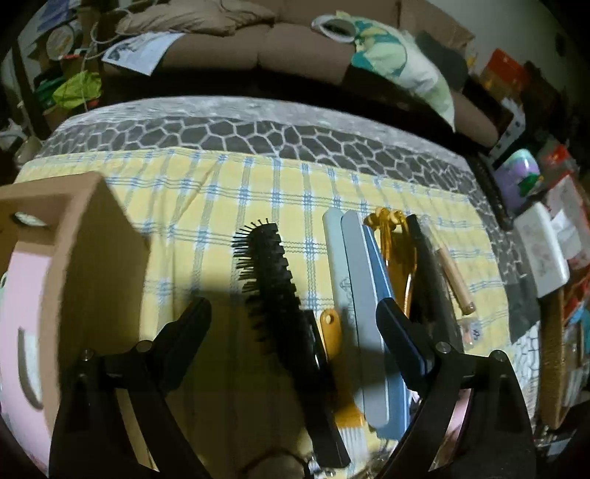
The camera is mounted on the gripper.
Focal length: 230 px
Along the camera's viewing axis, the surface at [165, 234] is 16 cm out.
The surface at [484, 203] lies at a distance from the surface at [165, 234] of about 48 cm.
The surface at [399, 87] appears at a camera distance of 58 cm.
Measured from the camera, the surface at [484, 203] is 31 cm away.
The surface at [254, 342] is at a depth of 14 cm.
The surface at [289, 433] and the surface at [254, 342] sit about 7 cm from each other.
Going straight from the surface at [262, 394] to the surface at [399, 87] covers 85 cm.
